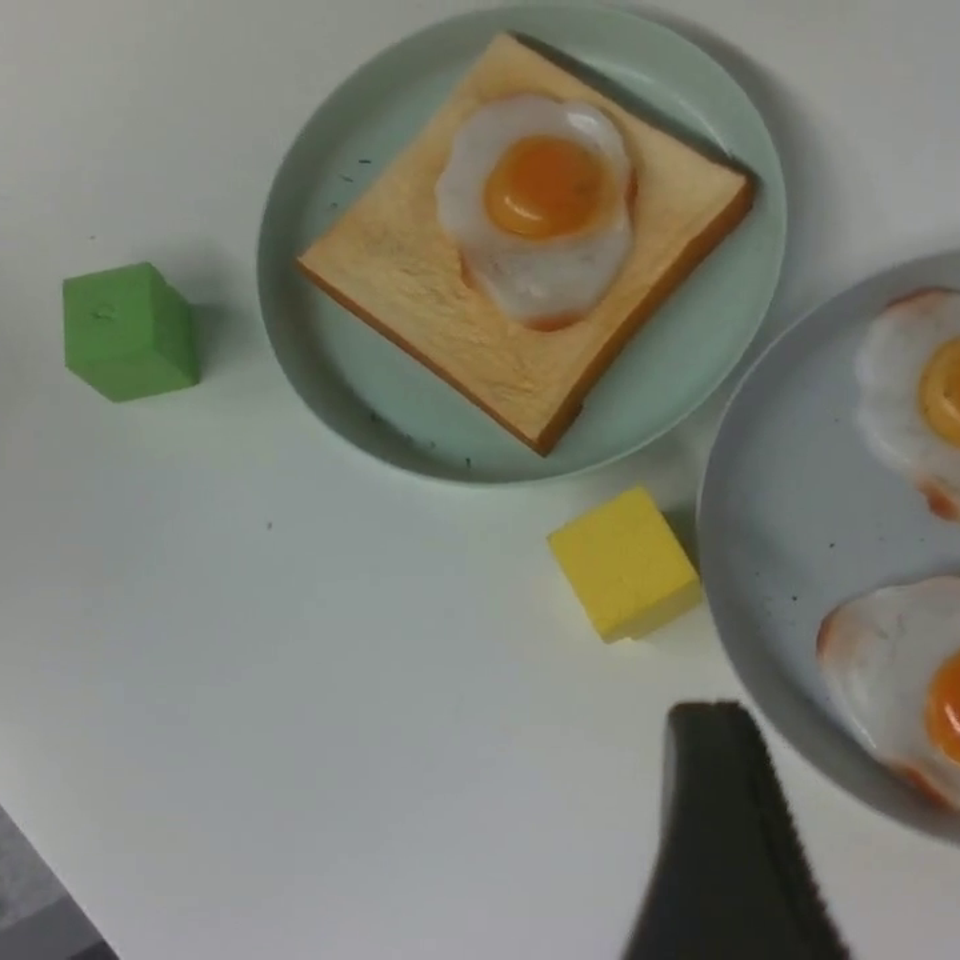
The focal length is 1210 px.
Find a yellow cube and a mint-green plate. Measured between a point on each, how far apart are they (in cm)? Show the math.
Yellow cube: pixel (619, 551), depth ≈ 36.9 cm
Mint-green plate: pixel (375, 395), depth ≈ 43.8 cm
Gap in the image plane ≈ 9.6 cm
Depth gap = 43.8 - 36.9 = 6.9 cm
Straight-line distance = √(gap in the image plane² + depth gap²) = √(9.6² + 6.9²) = 11.8 cm
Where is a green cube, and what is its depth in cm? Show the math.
Position in the image: (127, 311)
Opposite edges: (114, 269), (141, 396)
Size in the image = √((141 - 114)² + (396 - 269)²) = 130 px
Real size ≈ 4.7 cm
Distance from the camera = focal length · real size / size in the image = 1210 · 4.7 / 130 = 43.7 cm
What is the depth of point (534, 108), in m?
0.427
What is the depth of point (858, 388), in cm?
39.6
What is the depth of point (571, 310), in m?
0.410
